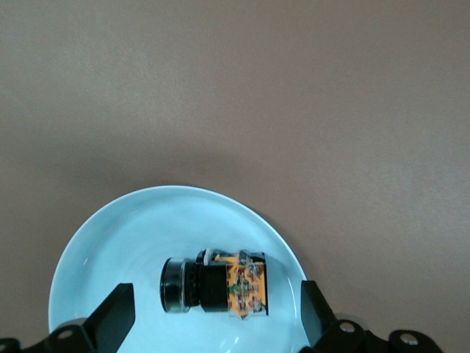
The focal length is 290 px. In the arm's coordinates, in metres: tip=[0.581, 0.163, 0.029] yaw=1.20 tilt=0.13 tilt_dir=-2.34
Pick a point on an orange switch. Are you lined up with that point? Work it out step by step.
Orange switch: pixel (244, 284)
Spot straight below the gripper: (223, 278)
Gap right in the picture ≈ 0.013 m
Gap up in the picture ≈ -0.003 m
Picture right, in the arm's axes = (cos(yaw), sin(yaw)) = (cos(1.20), sin(1.20)) = (0.362, 0.932)
Picture up, in the arm's axes = (-sin(yaw), cos(yaw)) = (-0.932, 0.362)
Move = gap right × picture right + gap up × picture up = 0.013 × (0.362, 0.932) + (-0.003) × (-0.932, 0.362) = (0.008, 0.011) m
Target = tip + move = (0.581, 0.163) + (0.008, 0.011) = (0.589, 0.174) m
Length of the move = √(0.008² + 0.011²) = 0.014 m
Lined up (within 0.02 m)? 0.014 < 0.02, so yes
